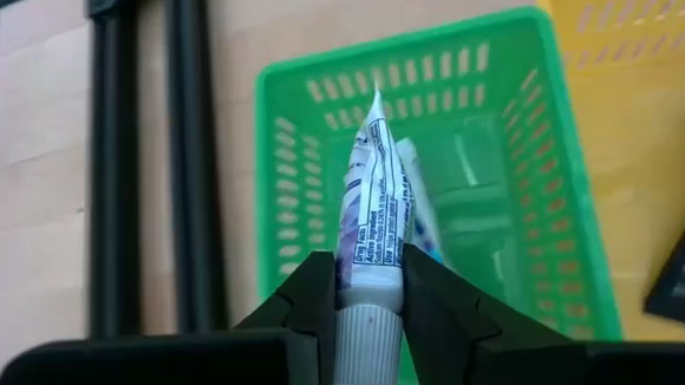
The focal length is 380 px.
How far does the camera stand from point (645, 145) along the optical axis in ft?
0.550

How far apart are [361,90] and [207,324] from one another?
0.448 ft

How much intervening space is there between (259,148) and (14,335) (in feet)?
0.750

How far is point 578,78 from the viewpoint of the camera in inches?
7.12

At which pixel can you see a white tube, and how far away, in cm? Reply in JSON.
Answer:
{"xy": [372, 230], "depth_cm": 9.8}

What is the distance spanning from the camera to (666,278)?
0.156m

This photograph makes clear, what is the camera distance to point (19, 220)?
0.859 feet

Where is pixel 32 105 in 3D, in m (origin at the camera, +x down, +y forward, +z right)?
(-0.066, 0.281, -0.236)

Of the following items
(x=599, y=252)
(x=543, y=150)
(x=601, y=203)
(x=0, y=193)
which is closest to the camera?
(x=599, y=252)

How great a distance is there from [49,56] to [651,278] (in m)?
0.402

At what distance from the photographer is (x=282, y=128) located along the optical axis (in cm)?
17.3

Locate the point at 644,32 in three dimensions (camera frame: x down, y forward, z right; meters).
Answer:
(-0.070, 0.169, 0.132)

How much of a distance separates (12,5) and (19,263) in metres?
0.224

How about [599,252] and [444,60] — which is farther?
[444,60]

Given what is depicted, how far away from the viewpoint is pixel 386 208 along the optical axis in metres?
0.103

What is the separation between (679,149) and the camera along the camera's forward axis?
16.4 cm

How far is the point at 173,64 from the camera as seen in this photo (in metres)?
0.231

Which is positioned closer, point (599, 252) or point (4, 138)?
point (599, 252)
